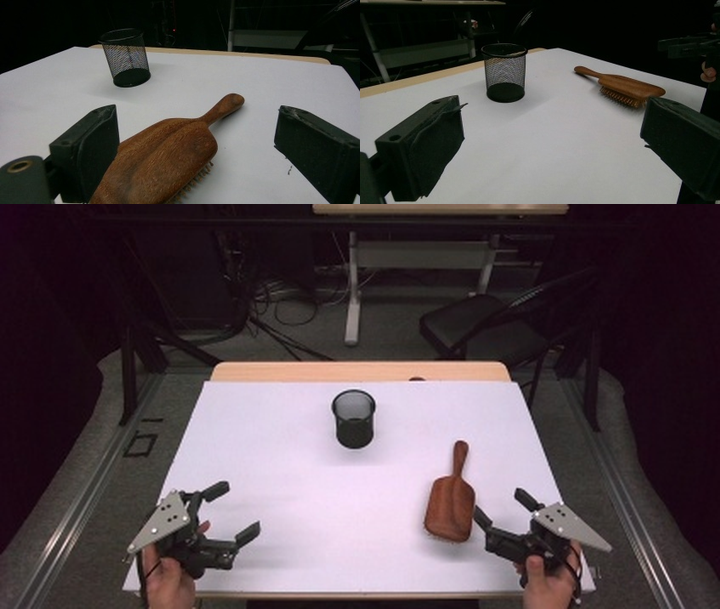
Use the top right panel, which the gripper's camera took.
[request] Check the length of the cup @ (504, 72). Tell me briefly.
[reply] I'd say 5.0 inches.
[request] gripper aperture needed for the cup @ (504, 72)? Tell me briefly.
[reply] Approximately 3.1 inches.
[request] Camera-to-cup @ (504, 72) range? Tell me briefly.
[reply] I'd say 13.6 inches.
